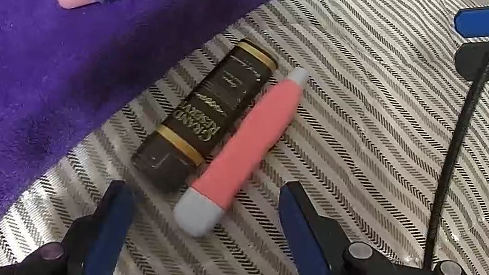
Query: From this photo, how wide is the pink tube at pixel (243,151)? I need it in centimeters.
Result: 1.5 cm
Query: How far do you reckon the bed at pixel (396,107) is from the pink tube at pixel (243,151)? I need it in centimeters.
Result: 9.1 cm
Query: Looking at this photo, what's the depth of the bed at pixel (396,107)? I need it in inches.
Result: 5.9 in
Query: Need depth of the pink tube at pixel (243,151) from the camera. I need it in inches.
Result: 4.8 in
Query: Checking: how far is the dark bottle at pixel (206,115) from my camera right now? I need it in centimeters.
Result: 13.0 cm
